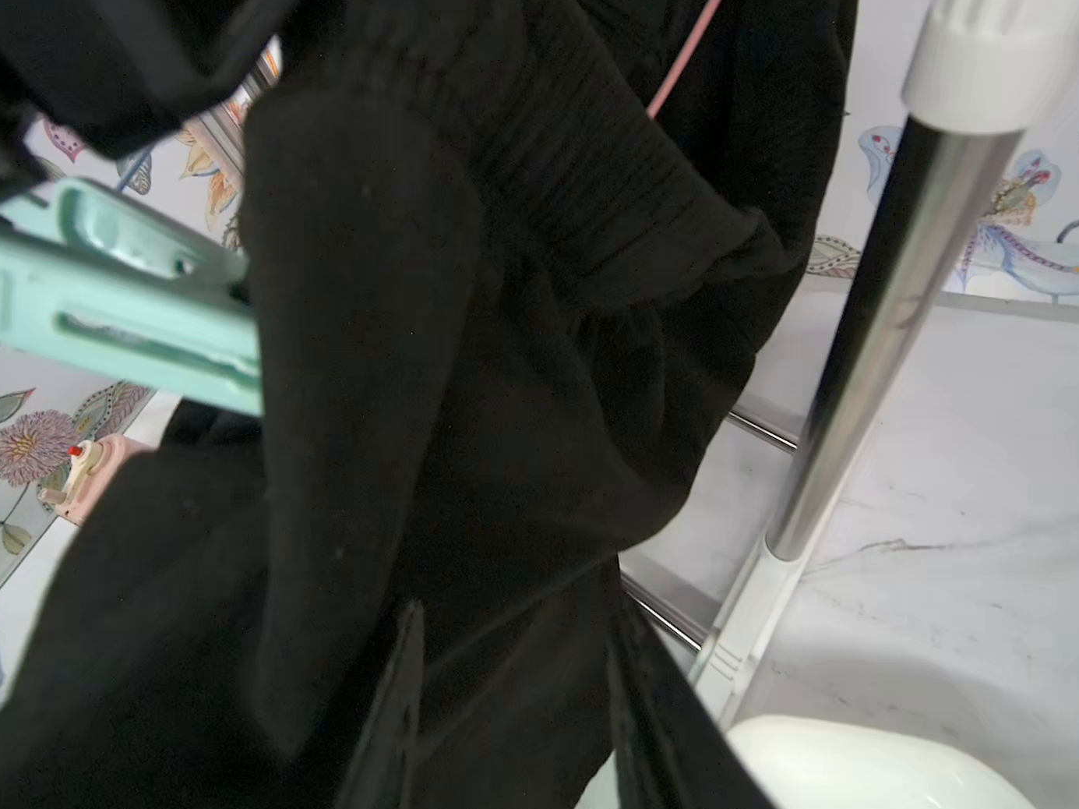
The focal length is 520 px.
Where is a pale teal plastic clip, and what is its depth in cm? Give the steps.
Position in the image: (100, 286)
Edge pixels: (51, 357), (102, 187)
Apparent size = sqrt((102 - 51)**2 + (357 - 187)**2) = 177 px
Real size ~ 2.4 cm
Distance from the camera = focal length * real size / apparent size = 520 * 2.4 / 177 = 7.1 cm
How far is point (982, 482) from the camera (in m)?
0.384
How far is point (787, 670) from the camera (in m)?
0.353
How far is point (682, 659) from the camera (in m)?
0.358
